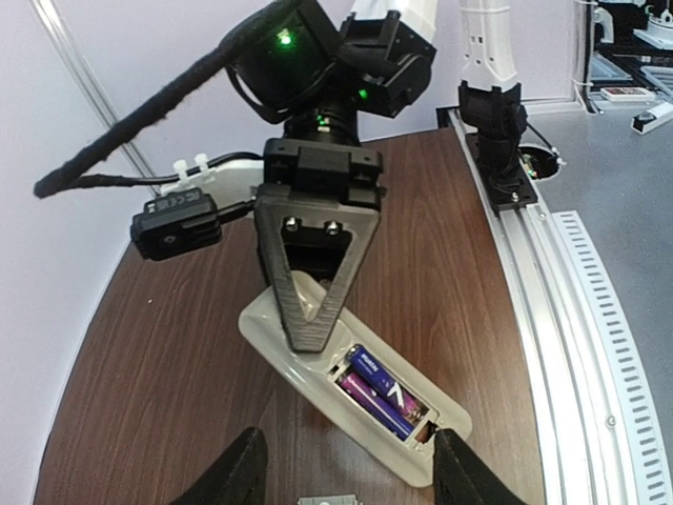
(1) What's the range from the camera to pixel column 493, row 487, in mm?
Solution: 60 mm
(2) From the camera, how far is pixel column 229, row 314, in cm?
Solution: 46.7 cm
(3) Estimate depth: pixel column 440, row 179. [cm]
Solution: 53.0 cm
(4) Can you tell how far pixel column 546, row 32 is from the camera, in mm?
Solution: 496 mm
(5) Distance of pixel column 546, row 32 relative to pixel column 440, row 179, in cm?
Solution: 38.3 cm
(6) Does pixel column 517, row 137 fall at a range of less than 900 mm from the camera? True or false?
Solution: true
